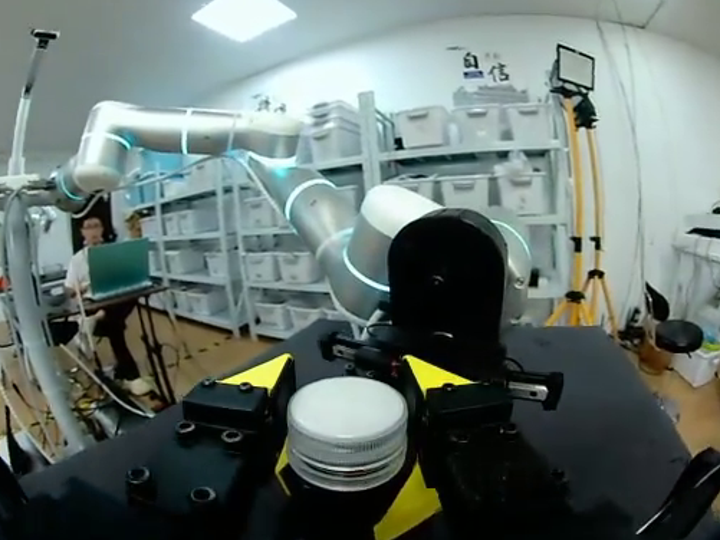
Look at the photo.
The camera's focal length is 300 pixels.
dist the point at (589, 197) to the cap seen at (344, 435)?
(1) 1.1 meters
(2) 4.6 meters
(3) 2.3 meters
(3)
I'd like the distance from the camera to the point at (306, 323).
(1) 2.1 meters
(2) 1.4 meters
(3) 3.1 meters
(1)
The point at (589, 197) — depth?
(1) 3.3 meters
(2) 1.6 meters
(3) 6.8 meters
(2)
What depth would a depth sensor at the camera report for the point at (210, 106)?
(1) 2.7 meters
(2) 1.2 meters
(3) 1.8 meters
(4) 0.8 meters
(1)
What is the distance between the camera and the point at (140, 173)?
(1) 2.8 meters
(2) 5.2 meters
(1)
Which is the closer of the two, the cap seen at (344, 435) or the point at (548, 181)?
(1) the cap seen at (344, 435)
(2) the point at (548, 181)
(1)
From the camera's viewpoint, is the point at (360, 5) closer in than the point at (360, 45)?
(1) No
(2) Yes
(2)
